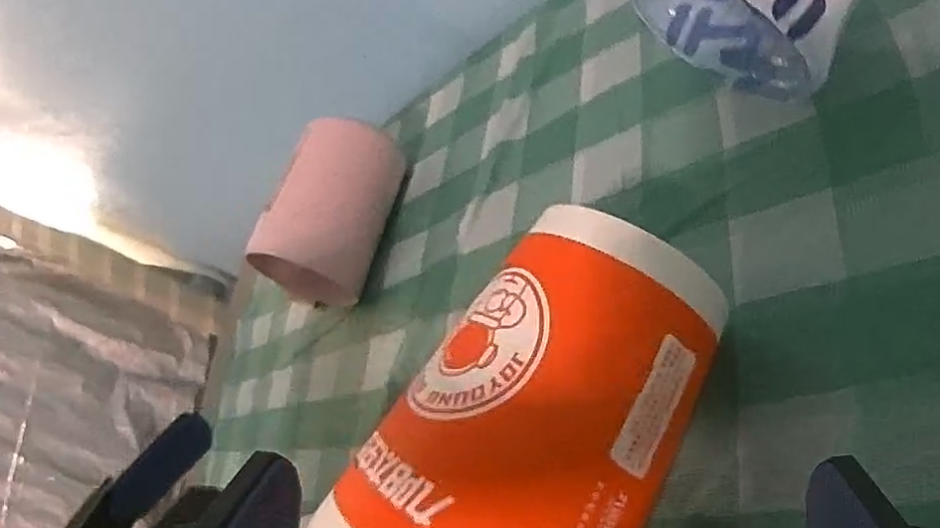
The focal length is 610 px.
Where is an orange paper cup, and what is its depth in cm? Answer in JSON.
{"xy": [538, 469], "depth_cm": 12.5}
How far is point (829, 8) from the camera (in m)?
0.146
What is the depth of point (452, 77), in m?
0.393
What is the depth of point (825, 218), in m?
0.165
